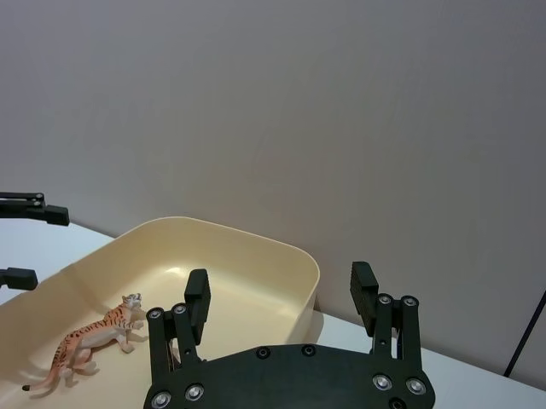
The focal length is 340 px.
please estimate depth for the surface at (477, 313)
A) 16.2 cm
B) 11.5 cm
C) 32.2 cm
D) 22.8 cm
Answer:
C) 32.2 cm
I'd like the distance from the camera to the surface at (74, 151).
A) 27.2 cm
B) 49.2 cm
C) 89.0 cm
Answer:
B) 49.2 cm
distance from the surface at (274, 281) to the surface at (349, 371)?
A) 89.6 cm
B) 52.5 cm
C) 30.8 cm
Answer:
C) 30.8 cm
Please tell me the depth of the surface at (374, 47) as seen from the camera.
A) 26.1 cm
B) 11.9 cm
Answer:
A) 26.1 cm
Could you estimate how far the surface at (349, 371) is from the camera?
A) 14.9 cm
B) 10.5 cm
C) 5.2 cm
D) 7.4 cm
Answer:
B) 10.5 cm
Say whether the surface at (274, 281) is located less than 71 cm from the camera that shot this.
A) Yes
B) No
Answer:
A) Yes
